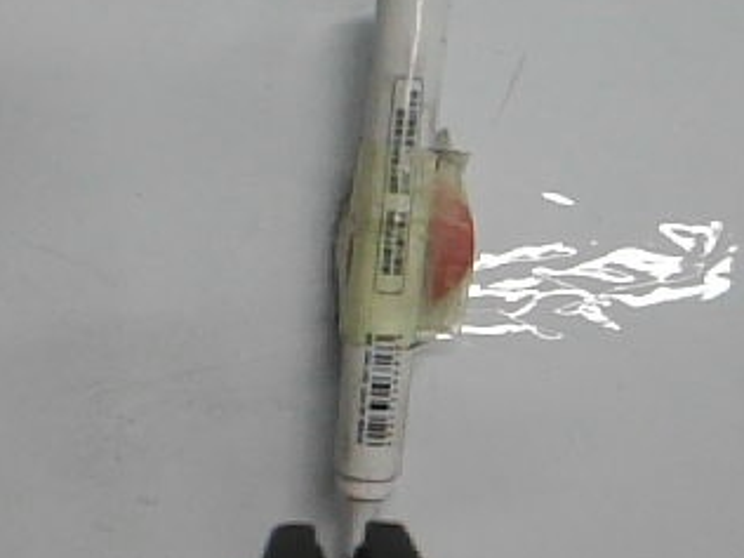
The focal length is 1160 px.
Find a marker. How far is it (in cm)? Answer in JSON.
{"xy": [406, 231], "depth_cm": 23.5}
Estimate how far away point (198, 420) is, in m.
0.259
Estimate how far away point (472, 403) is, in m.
0.262
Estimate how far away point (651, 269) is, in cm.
26.2
